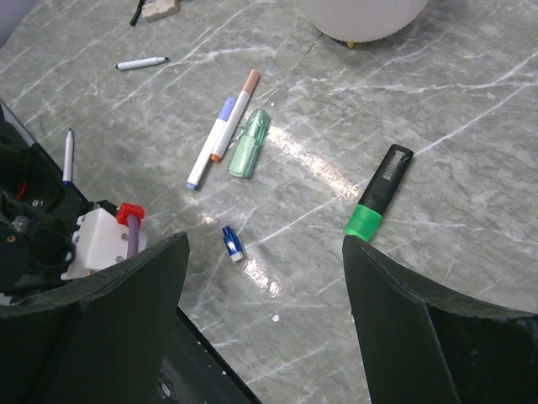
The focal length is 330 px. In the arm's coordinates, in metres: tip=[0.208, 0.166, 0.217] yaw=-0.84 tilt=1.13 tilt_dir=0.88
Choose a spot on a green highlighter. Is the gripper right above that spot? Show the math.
Green highlighter: pixel (241, 166)
Spot straight below the gripper: (334, 262)
Gap right in the picture ≈ -0.099 m
Gap up in the picture ≈ 0.108 m
Picture right, in the arm's axes = (cos(yaw), sin(yaw)) = (cos(-0.84), sin(-0.84)) = (0.667, -0.745)
Picture up, in the arm's axes = (-sin(yaw), cos(yaw)) = (0.745, 0.667)
Move = gap right · picture right + gap up · picture up = -0.099 · (0.667, -0.745) + 0.108 · (0.745, 0.667) = (0.014, 0.146) m
Target = tip + move = (0.208, 0.166) + (0.014, 0.146) = (0.222, 0.312) m
Distance to move = √(0.014² + 0.146²) = 0.147 m
Lined up (within 0.02 m)? 0.147 ≥ 0.02, so no
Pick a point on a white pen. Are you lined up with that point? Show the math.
White pen: pixel (152, 61)
Spot straight below the gripper: (334, 262)
Gap right in the picture ≈ -0.244 m
Gap up in the picture ≈ 0.281 m
Picture right, in the arm's axes = (cos(yaw), sin(yaw)) = (cos(-0.84), sin(-0.84)) = (0.667, -0.745)
Picture up, in the arm's axes = (-sin(yaw), cos(yaw)) = (0.745, 0.667)
Move = gap right · picture right + gap up · picture up = -0.244 · (0.667, -0.745) + 0.281 · (0.745, 0.667) = (0.047, 0.369) m
Target = tip + move = (0.208, 0.166) + (0.047, 0.369) = (0.255, 0.535) m
Distance to move = √(0.047² + 0.369²) = 0.372 m
Lined up (within 0.02 m)? 0.372 ≥ 0.02, so no
